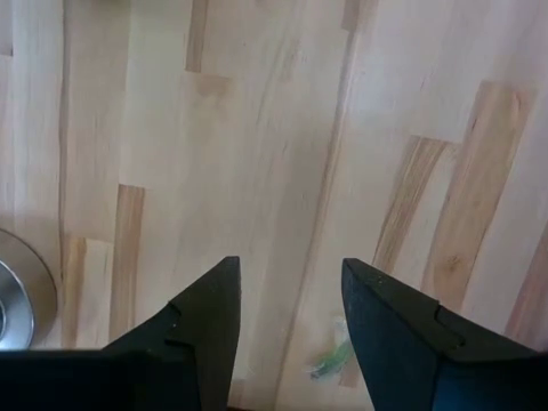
In camera coordinates, the spot at pixel <33, 45> has a depth of 27.0 centimeters.
The spot at pixel <6, 232> has a depth from the camera of 30.6 centimeters.
The range from the camera to the spot at pixel <121, 25> is 26.7 centimeters.
Measured from the camera, the spot at pixel <271, 227> is 30.7 centimeters away.
The spot at pixel <362, 23> appears at a camera distance of 26.8 centimeters.
